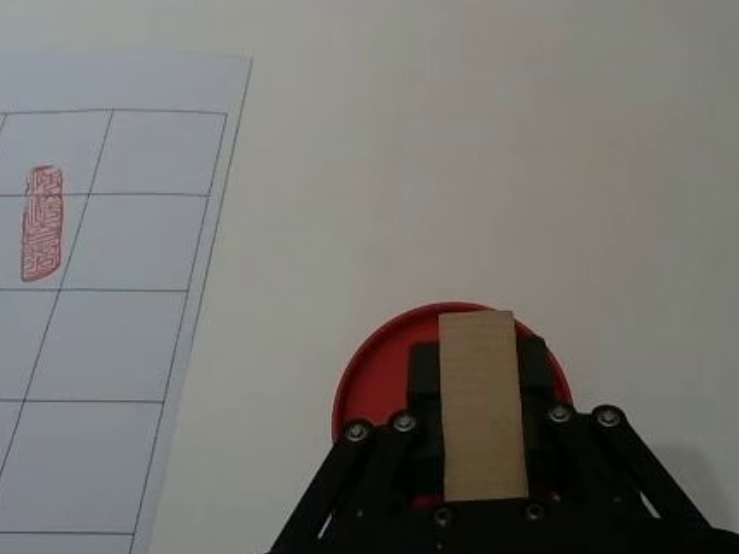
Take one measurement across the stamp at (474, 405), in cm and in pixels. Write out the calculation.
Actual size ≈ 1.8 cm
Opposite edges: (440, 407), (520, 404)
Size in the image = √((520 - 440)² + (407 - 404)²) = 80 px
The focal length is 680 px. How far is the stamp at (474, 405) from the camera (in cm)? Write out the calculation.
Depth = focal length · actual size / size in the image = 680 · 1.8 / 80 = 15.3 cm
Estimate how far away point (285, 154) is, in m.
0.238
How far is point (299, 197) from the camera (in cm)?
23.0
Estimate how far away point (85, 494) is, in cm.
18.6
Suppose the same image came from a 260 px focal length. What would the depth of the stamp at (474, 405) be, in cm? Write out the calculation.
Depth = focal length · actual size / size in the image = 260 · 1.8 / 80 = 5.8 cm
